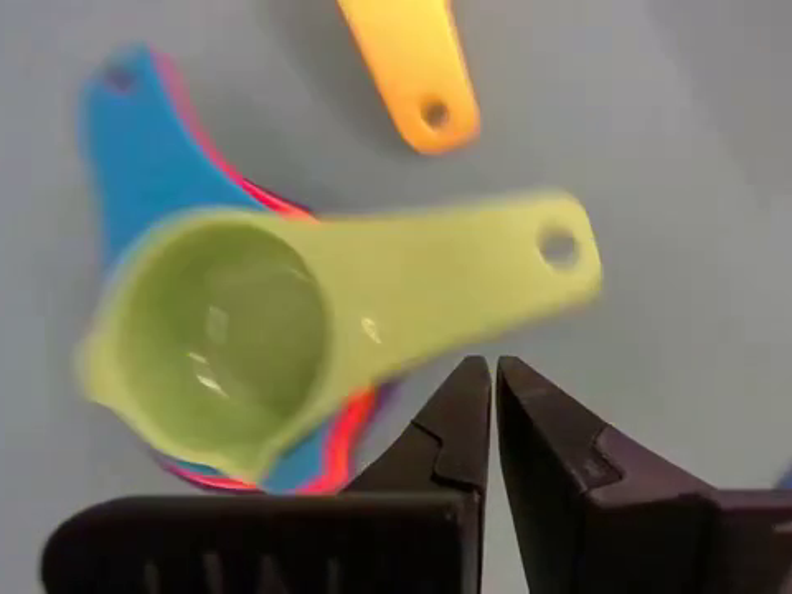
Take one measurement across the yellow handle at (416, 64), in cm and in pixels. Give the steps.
Real size ≈ 3.2 cm
Endpoints: (377, 83), (459, 45)
Size in the image = √((459 - 377)² + (83 - 45)²) = 90 px
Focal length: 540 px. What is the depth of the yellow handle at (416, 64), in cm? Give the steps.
Distance from the camera = focal length × real size / size in the image = 540 × 3.2 / 90 = 19.2 cm
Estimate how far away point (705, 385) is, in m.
0.190
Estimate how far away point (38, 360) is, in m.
0.224
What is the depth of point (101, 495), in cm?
21.7
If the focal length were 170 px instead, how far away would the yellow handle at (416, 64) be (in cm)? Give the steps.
Distance from the camera = focal length × real size / size in the image = 170 × 3.2 / 90 = 6.0 cm
